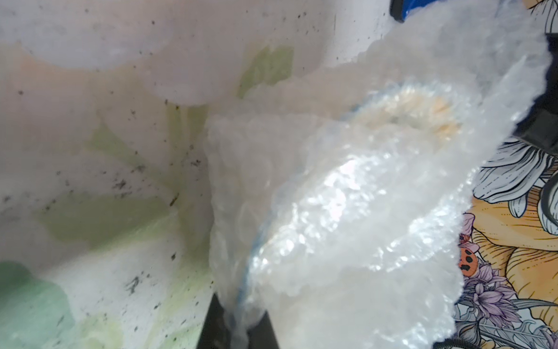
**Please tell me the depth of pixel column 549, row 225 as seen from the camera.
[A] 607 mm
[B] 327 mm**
A

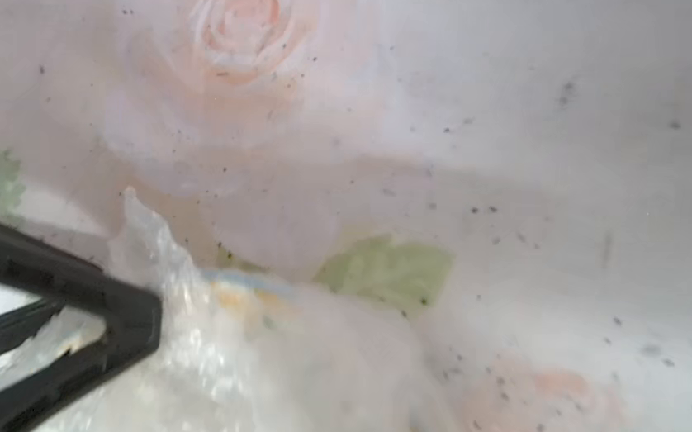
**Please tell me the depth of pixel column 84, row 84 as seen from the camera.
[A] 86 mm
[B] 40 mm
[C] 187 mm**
C

